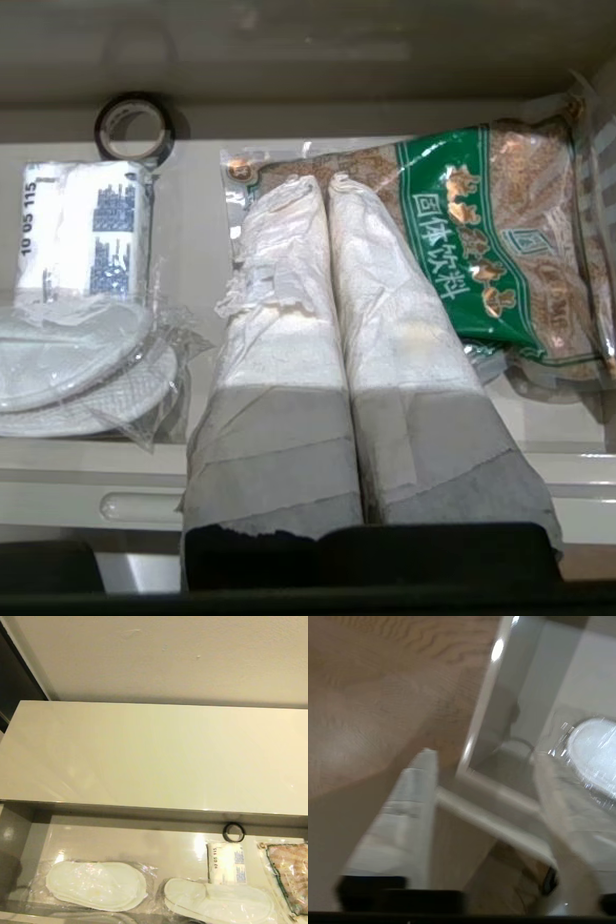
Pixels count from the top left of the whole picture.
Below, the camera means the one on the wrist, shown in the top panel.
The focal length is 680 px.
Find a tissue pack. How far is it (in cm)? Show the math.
Location: (85, 226)
Endpoints: (21, 228), (151, 234)
Size in the image = √((151 − 21)² + (234 − 228)²) = 130 px
True size ≈ 9.3 cm
Distance = focal length × true size ÷ size in the image = 680 × 9.3 ÷ 130 = 48.6 cm
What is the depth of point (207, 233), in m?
0.517
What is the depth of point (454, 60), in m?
0.456
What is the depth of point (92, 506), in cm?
32.7
